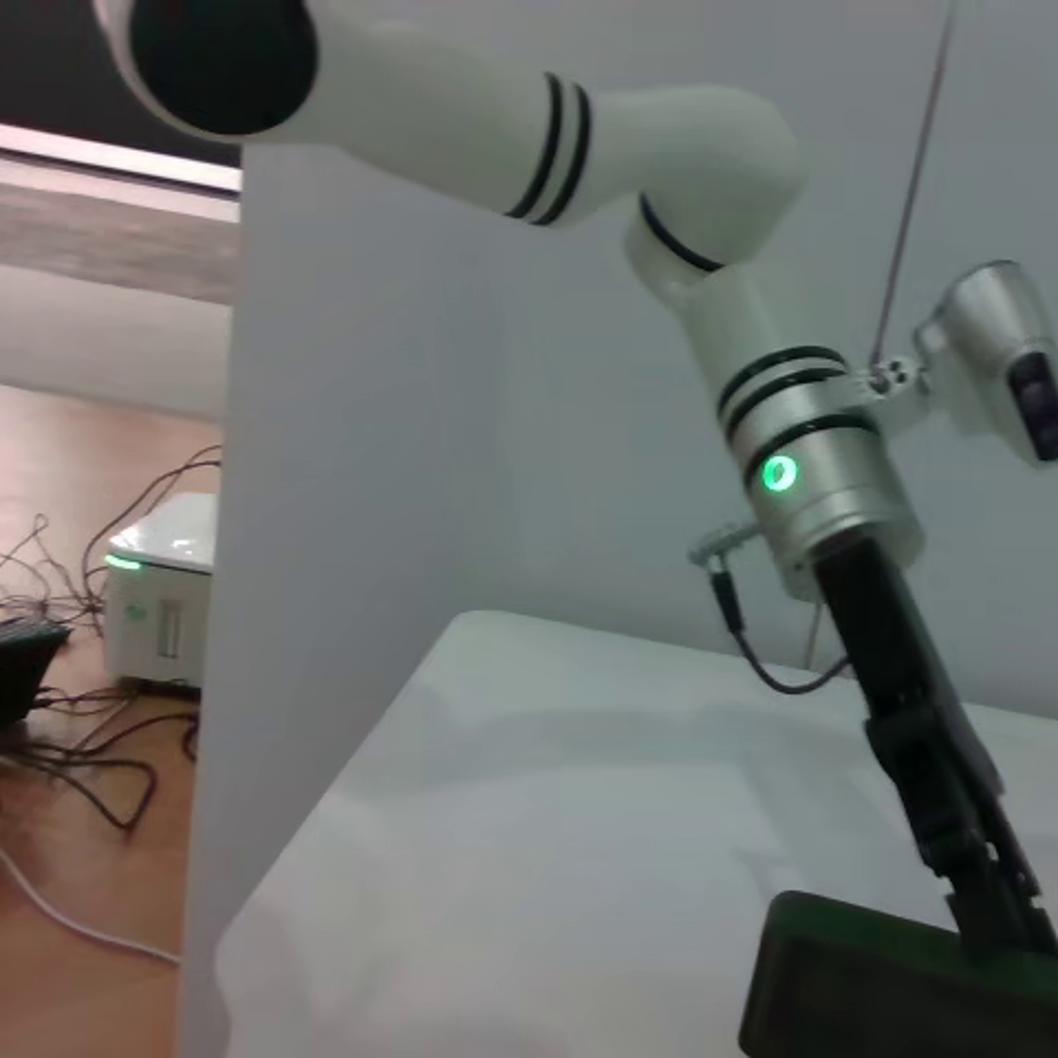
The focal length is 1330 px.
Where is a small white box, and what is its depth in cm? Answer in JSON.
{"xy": [162, 583], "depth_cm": 218.7}
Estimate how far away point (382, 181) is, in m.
0.78
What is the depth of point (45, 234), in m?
4.83
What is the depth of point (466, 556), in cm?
84.6
